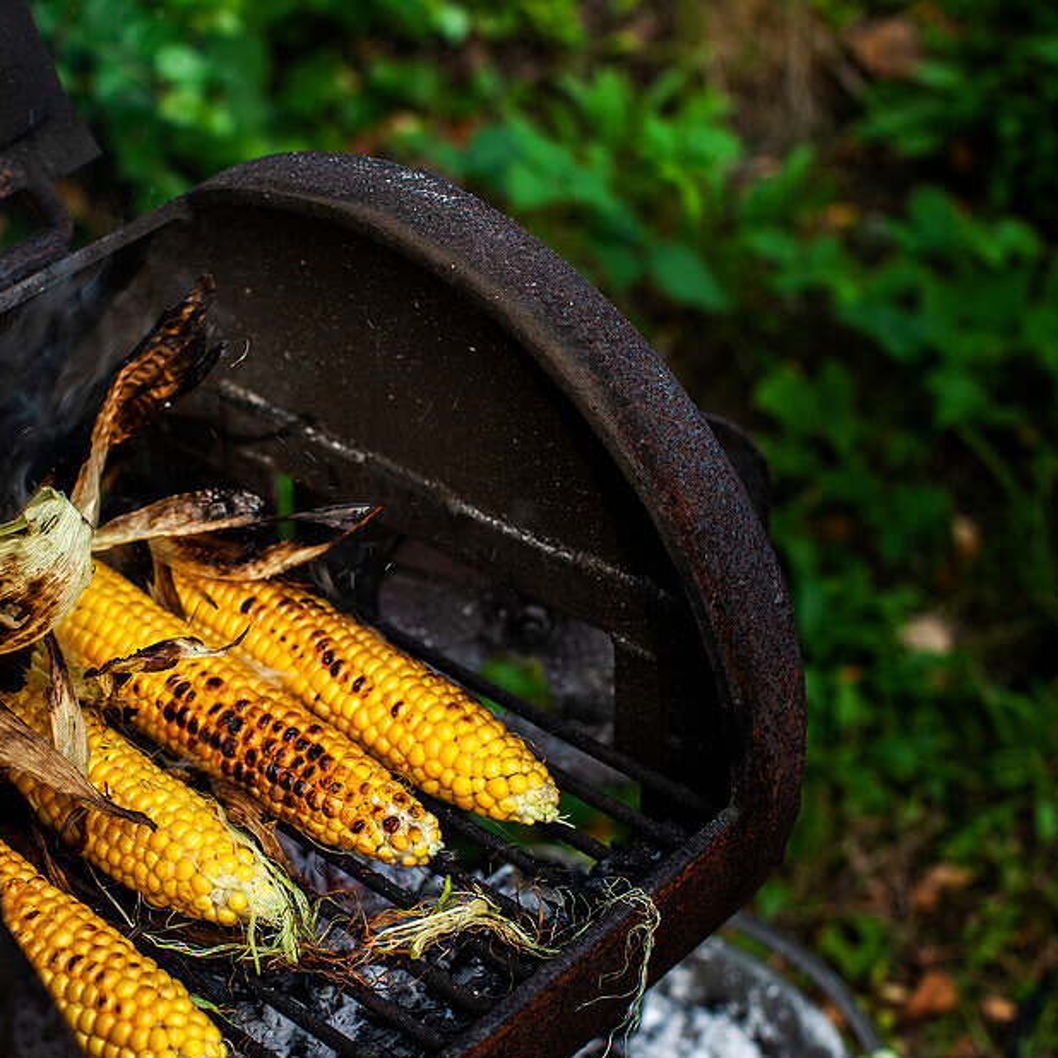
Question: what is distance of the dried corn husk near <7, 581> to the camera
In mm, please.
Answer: Close to 629 millimetres.

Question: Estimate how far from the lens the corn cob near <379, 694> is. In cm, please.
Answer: Depth: 67.5 centimetres.

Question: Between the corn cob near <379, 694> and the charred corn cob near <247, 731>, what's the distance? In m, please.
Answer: Best guess: 0.054 metres.

